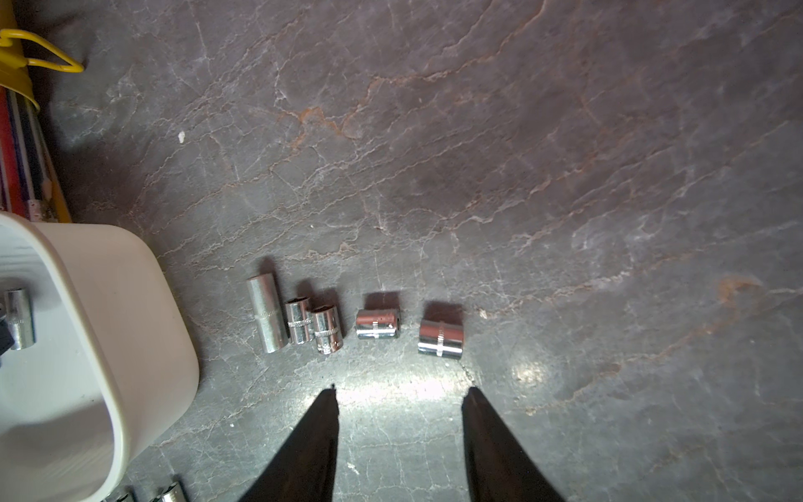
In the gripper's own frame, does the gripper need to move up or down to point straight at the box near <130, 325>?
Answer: down
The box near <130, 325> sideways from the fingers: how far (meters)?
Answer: left by 0.164 m
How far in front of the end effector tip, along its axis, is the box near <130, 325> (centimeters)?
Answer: 7.1 cm
